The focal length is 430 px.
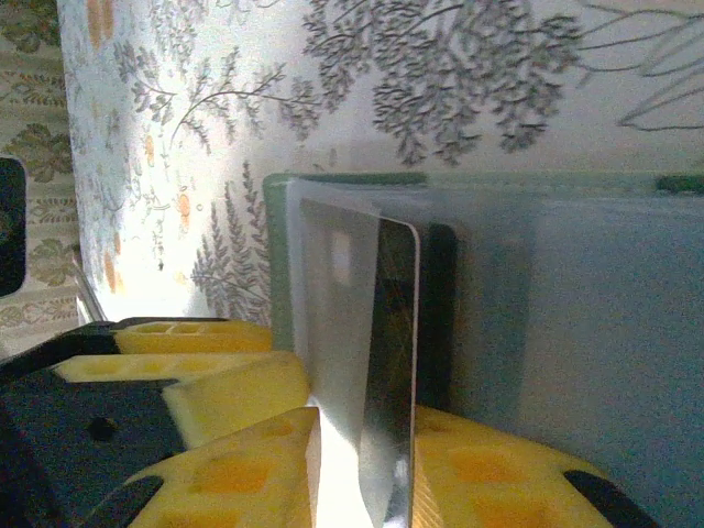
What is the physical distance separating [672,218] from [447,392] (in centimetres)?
5.5

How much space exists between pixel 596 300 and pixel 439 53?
2.30 inches

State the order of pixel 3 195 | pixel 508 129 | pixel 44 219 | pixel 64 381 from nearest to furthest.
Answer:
1. pixel 508 129
2. pixel 64 381
3. pixel 3 195
4. pixel 44 219

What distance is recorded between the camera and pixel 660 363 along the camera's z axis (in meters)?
0.064

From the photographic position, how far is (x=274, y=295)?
0.489 feet

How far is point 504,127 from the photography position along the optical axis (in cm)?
8.1

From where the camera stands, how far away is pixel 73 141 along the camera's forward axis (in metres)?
0.436

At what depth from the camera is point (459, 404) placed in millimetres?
93

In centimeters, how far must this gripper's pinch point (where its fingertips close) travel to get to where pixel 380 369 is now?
1.6

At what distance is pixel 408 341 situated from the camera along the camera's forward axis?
0.095m

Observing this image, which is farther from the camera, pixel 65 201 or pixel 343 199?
pixel 65 201

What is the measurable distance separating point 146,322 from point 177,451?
0.229ft

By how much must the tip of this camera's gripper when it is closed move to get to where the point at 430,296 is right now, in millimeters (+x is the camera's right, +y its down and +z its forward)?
(16, -28, 3)

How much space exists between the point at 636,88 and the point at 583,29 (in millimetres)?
13

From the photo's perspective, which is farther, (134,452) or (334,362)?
(334,362)

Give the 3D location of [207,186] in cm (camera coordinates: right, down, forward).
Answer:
(-6.6, -3.4, 19.2)

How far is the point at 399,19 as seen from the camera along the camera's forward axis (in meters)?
0.096

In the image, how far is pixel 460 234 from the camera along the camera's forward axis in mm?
90

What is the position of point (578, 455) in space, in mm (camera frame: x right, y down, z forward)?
(39, 34, 74)

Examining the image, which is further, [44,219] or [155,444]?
[44,219]

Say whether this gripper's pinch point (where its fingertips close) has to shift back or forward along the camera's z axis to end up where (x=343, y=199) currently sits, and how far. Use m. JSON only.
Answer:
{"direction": "forward", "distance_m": 0.020}

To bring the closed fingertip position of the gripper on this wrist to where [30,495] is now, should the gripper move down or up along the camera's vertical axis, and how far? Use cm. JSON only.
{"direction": "down", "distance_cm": 1.8}

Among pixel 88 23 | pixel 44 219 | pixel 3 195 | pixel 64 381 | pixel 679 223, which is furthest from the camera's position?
pixel 44 219

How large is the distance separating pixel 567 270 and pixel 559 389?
2.2 centimetres

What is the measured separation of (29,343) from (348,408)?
643mm

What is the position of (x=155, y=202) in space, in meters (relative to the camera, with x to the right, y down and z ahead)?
(-0.118, -0.036, 0.254)

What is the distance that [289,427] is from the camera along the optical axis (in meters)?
0.081
